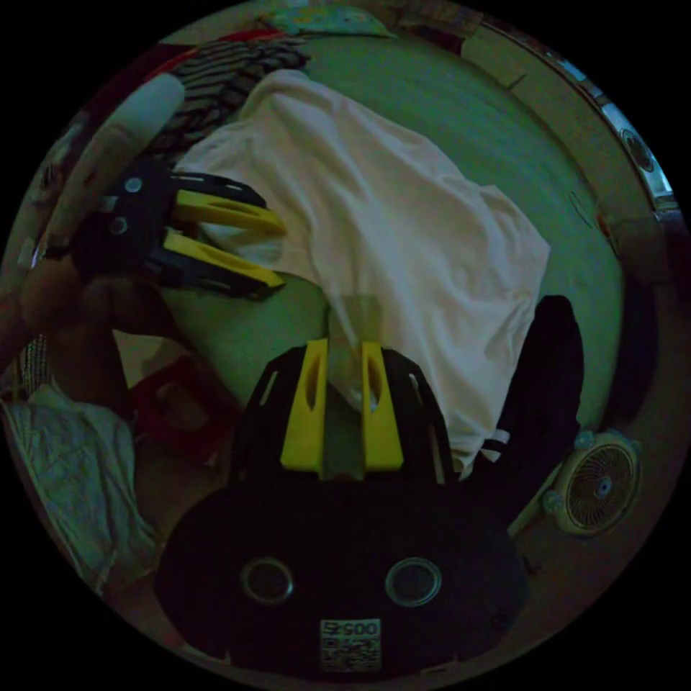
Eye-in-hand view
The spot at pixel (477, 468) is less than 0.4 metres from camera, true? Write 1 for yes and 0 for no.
1
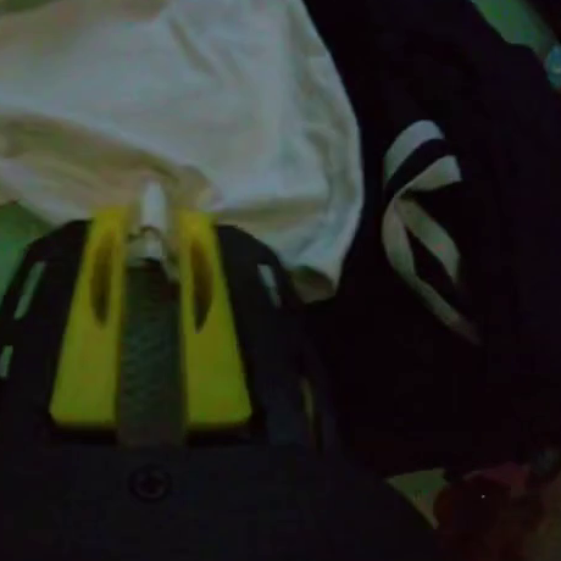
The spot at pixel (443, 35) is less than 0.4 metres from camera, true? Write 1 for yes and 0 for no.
1
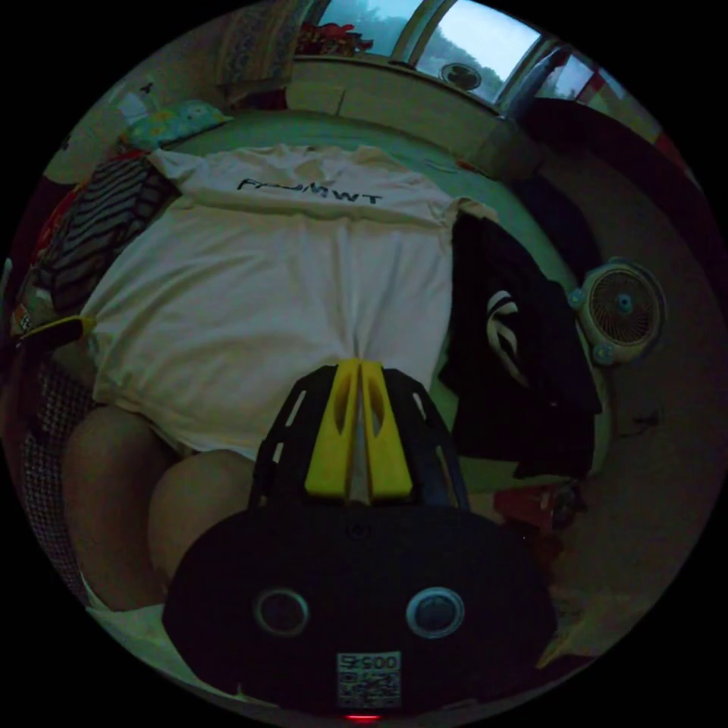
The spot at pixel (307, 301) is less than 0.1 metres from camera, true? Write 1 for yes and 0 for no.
0
